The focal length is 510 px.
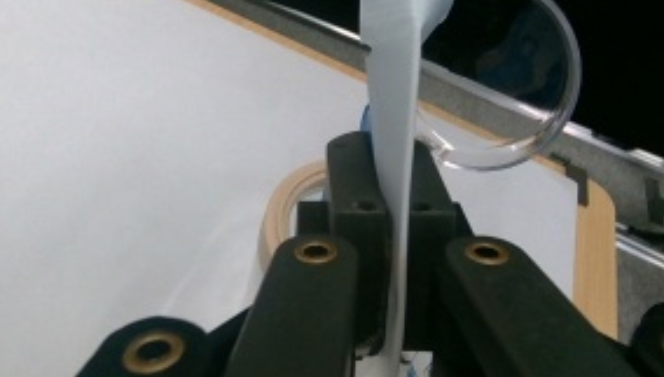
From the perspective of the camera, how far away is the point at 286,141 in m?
0.362

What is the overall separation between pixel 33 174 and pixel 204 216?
10.1 centimetres

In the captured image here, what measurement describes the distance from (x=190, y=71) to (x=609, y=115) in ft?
4.452

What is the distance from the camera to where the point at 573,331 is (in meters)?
0.061

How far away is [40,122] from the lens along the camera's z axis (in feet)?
1.045

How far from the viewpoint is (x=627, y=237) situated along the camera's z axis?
1.402 m

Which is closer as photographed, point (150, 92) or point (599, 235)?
point (150, 92)

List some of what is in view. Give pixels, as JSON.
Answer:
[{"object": "pouch", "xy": [403, 83]}]

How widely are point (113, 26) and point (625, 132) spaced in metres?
1.453

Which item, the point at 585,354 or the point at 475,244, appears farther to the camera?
the point at 475,244

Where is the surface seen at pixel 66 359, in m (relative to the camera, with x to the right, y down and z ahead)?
(-0.125, 0.080, 0.238)

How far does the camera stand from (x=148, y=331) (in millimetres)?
64

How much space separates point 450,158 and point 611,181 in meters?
1.569

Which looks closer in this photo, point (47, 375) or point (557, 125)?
point (557, 125)

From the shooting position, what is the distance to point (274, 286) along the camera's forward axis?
0.070 metres

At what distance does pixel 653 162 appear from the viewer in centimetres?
165.4

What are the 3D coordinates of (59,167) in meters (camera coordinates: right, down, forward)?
(-0.163, -0.013, 0.302)

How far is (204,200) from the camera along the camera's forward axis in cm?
31.4
